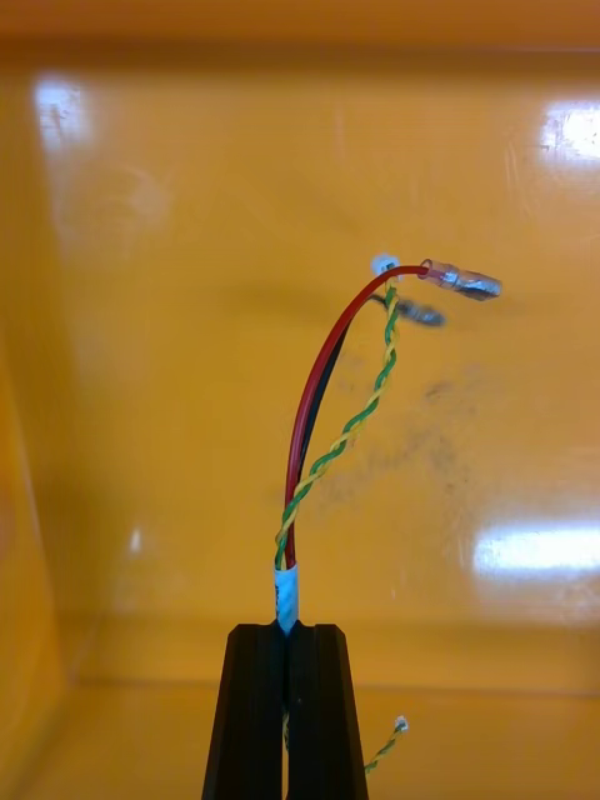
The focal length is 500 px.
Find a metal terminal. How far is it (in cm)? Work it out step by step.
Location: (444, 276)
Opposite edges: (427, 271), (500, 293)
Size in pixels = sqrt((500 - 427)^2 + (293 - 271)^2) = 76 px
Physical size ≈ 2.8 cm
Depth = focal length * physical size / size in pixels = 500 * 2.8 / 76 = 18.4 cm
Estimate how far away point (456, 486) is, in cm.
20.1
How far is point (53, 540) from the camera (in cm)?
21.3
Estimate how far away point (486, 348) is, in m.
0.181
